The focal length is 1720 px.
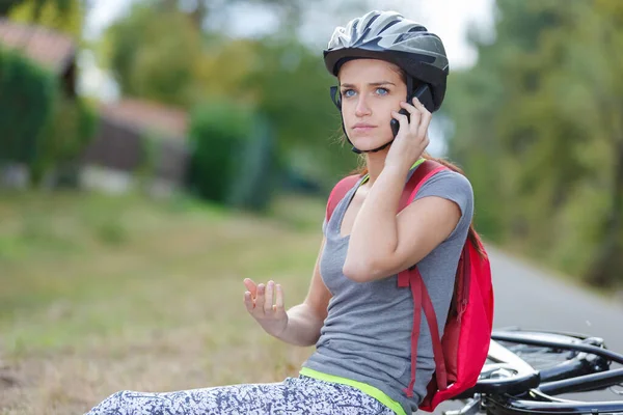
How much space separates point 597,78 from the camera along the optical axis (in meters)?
42.2

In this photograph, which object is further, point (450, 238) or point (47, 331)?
point (47, 331)

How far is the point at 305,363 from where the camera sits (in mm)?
4930

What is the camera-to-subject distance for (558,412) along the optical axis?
16.8ft

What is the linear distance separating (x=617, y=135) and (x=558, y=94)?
4993 mm

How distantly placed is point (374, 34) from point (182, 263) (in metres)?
33.0

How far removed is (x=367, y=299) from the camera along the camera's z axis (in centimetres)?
495

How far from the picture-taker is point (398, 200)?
469 centimetres

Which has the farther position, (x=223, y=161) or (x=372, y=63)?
(x=223, y=161)

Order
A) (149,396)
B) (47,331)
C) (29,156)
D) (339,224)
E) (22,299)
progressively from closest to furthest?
(149,396)
(339,224)
(47,331)
(22,299)
(29,156)

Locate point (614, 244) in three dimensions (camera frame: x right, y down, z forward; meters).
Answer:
(7.83, 0.95, 44.44)

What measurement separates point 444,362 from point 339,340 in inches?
14.2

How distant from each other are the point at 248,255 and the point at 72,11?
7.42 metres

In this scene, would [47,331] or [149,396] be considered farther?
[47,331]

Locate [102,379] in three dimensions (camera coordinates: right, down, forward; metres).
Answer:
(-1.25, 1.03, 10.25)

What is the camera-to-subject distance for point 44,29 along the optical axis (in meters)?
55.2

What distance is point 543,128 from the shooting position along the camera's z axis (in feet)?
174

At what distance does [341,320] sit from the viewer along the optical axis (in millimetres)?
5000

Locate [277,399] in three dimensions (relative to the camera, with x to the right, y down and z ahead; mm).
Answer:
(-91, 519, 4625)

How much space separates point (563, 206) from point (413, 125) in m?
48.4

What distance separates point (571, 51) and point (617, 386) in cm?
3855

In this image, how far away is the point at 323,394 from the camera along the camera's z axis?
4648 millimetres

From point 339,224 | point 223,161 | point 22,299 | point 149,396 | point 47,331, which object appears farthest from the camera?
point 223,161
